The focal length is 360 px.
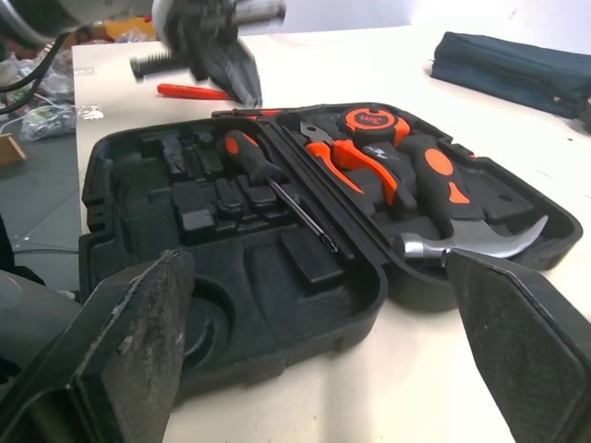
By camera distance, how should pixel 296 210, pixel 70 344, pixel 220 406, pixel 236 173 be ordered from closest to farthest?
1. pixel 70 344
2. pixel 220 406
3. pixel 296 210
4. pixel 236 173

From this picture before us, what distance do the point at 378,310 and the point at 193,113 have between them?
1.090 feet

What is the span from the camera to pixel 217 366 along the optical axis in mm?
145

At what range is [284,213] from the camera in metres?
0.244

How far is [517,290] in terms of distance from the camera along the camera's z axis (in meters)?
0.069

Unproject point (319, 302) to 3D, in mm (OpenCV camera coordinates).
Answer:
(14, 42, 194)

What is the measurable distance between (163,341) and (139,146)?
273 mm

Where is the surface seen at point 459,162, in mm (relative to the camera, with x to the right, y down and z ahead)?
(132, -49, 286)

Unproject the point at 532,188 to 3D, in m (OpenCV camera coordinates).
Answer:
(0.168, -0.025, 0.251)

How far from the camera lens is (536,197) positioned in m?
0.244

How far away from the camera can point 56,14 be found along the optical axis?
1.015ft

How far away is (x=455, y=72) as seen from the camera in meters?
0.542

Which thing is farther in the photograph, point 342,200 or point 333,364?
point 342,200

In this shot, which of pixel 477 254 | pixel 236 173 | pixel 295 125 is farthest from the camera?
pixel 295 125

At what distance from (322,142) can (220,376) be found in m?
0.218

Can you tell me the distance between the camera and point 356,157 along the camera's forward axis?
0.296 meters

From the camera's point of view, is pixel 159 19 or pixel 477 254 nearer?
pixel 477 254

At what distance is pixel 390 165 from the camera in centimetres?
28.5

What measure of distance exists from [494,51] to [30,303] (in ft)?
2.149

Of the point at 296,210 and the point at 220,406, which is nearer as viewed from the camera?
the point at 220,406

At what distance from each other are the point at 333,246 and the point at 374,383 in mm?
78

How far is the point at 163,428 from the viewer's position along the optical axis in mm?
73

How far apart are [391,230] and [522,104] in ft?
1.287
